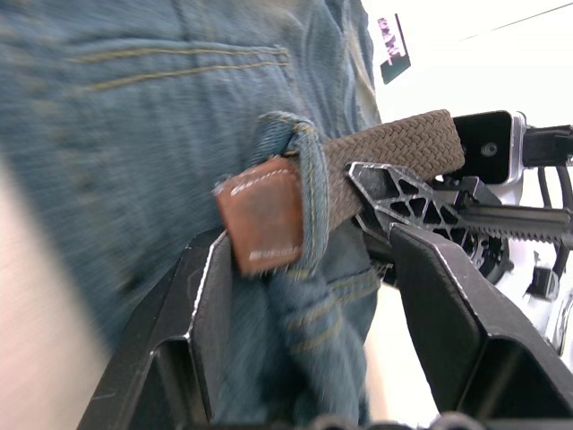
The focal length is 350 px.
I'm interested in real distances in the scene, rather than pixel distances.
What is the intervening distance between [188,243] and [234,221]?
16 millimetres

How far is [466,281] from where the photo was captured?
0.07 meters

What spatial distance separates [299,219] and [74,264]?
2.20 inches

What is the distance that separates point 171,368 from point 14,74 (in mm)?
60

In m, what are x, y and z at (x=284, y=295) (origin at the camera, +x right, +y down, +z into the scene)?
(-0.001, 0.023, 0.101)

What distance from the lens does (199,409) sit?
0.06 meters

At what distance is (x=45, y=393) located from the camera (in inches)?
2.47

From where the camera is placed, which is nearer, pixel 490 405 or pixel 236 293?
pixel 490 405

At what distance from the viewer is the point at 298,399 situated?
0.10 m

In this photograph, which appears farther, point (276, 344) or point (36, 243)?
point (276, 344)

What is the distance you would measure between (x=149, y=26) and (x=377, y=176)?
3.40 inches

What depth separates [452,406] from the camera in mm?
65

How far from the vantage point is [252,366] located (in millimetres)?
96

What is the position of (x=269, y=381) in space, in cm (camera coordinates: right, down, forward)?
(-0.5, 4.7, 10.0)

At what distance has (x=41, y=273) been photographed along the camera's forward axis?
0.07m

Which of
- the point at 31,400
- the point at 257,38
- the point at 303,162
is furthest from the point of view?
the point at 257,38

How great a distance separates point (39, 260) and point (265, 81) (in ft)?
0.34

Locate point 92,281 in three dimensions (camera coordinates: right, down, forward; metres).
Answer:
(-0.039, 0.013, 0.071)

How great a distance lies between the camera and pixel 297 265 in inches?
4.01

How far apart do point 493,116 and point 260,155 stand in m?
0.13

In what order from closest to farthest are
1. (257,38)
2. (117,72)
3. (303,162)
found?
1. (117,72)
2. (303,162)
3. (257,38)

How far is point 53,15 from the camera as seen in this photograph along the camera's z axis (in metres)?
0.07

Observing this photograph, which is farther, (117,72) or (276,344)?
(276,344)
